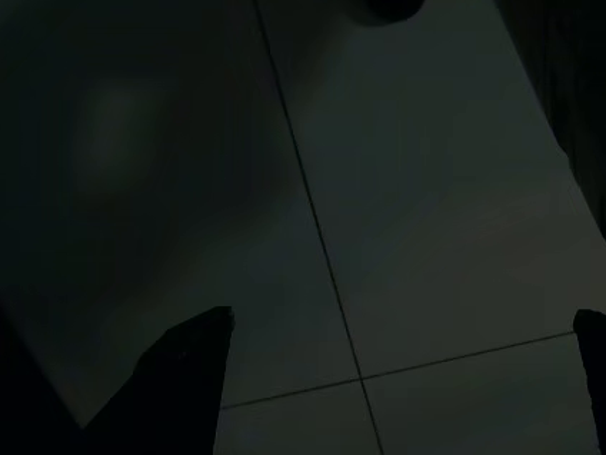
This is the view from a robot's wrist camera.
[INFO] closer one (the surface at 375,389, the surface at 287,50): surface at 287,50
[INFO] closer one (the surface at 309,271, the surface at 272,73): surface at 272,73
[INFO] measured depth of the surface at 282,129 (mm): 524
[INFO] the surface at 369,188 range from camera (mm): 543
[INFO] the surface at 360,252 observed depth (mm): 576
